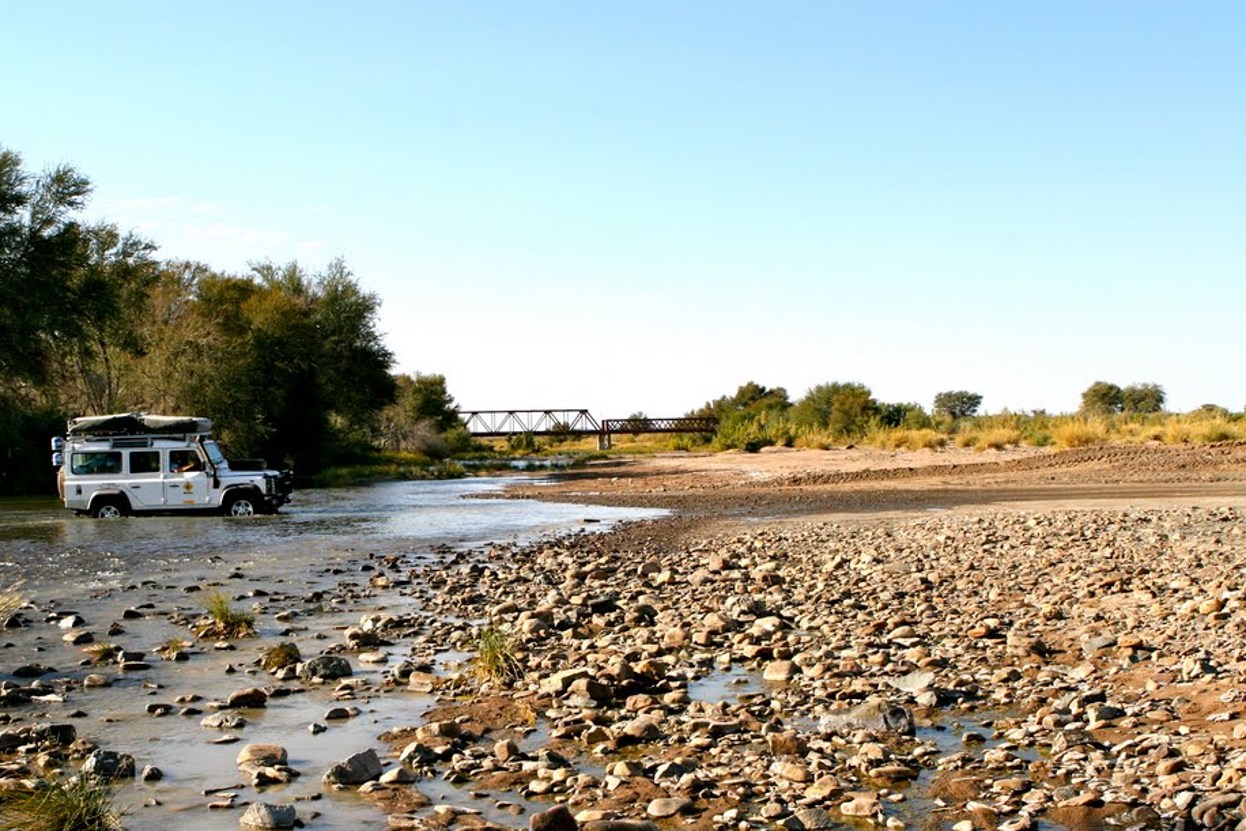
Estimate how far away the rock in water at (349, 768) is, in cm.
741.8
